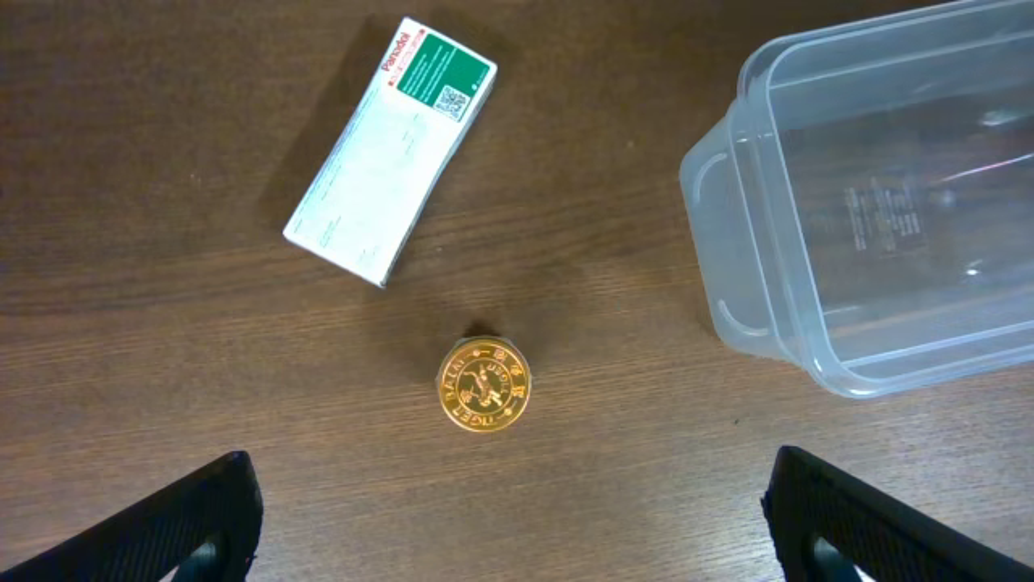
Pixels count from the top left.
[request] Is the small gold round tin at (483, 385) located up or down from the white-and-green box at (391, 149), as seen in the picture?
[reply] down
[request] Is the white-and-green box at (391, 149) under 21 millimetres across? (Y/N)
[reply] N
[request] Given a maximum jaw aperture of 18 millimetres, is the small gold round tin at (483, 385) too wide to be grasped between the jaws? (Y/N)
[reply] Y
